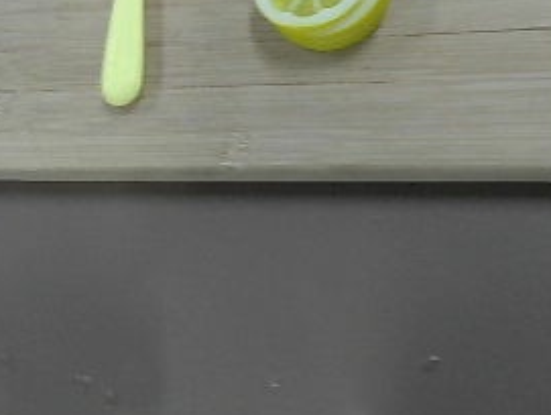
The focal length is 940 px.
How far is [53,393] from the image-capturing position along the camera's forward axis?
0.44 metres

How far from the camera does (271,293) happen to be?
41.9 cm

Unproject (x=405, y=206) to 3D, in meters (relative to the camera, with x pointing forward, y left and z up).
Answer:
(0.410, -0.057, 0.001)

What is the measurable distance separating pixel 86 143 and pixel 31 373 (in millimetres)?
111

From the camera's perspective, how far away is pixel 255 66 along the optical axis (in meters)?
0.43

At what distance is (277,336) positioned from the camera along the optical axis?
0.41 m

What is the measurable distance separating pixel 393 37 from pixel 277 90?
5.8cm

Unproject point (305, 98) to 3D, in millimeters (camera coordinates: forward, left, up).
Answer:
(422, -14, 49)

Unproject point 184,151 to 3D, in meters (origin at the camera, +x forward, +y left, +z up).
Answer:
(0.435, 0.042, 0.026)

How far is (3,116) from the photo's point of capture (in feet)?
1.55

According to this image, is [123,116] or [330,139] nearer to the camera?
[330,139]

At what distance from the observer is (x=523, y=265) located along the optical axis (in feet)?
1.27

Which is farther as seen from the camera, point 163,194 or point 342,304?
point 163,194

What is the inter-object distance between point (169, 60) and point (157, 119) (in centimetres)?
3.0

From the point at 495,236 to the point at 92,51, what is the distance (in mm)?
216

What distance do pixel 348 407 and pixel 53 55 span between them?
22.8 cm

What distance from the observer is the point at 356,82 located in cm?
41.6

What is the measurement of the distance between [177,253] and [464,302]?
0.13 metres

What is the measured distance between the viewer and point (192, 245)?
438 mm

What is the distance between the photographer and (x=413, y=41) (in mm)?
413

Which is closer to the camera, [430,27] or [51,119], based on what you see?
[430,27]
